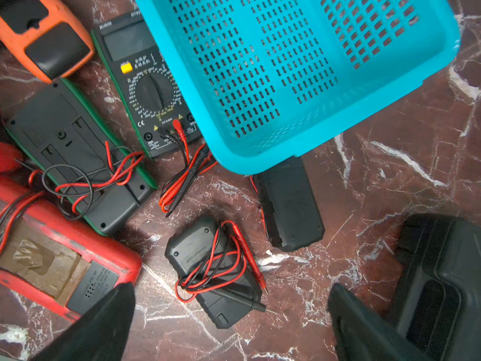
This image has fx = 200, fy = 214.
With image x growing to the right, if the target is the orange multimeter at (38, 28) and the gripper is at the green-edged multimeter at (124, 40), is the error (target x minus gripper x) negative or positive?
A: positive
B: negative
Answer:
B
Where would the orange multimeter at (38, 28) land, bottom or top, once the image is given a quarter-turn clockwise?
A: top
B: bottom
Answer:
A
